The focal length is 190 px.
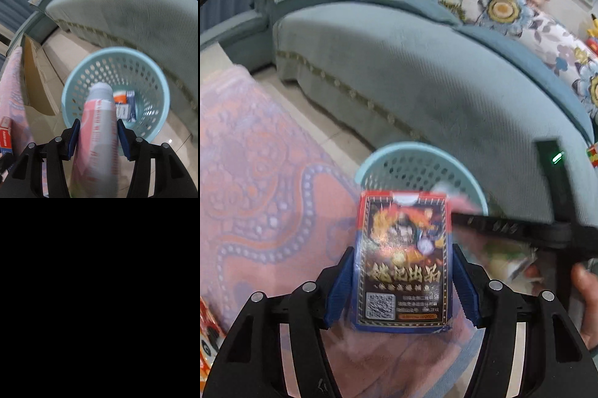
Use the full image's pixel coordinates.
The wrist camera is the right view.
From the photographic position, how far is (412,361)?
0.080m

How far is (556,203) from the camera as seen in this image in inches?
4.44

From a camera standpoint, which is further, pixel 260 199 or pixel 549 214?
pixel 549 214

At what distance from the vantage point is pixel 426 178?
17.77 inches

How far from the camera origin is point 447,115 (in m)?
0.383

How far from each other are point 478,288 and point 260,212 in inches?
5.13

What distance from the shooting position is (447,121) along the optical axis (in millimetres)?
393

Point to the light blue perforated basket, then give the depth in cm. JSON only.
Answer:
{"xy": [374, 167], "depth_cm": 33.6}

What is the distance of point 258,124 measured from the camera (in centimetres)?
12.5

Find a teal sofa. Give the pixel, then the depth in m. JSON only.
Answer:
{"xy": [450, 76], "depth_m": 0.314}

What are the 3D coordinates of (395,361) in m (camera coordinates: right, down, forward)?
(-0.003, 0.094, 0.078)

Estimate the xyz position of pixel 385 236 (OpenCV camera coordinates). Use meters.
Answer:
(-0.007, 0.021, 0.104)

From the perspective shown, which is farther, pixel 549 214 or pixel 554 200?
pixel 549 214

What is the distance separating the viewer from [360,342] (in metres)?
0.080

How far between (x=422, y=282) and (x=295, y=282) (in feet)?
0.233

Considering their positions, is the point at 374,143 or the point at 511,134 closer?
the point at 511,134

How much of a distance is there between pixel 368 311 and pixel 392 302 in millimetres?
14

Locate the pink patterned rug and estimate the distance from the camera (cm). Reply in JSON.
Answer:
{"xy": [245, 184], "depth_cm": 10.1}

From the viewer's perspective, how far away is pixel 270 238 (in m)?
0.092

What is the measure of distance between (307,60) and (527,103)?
743mm
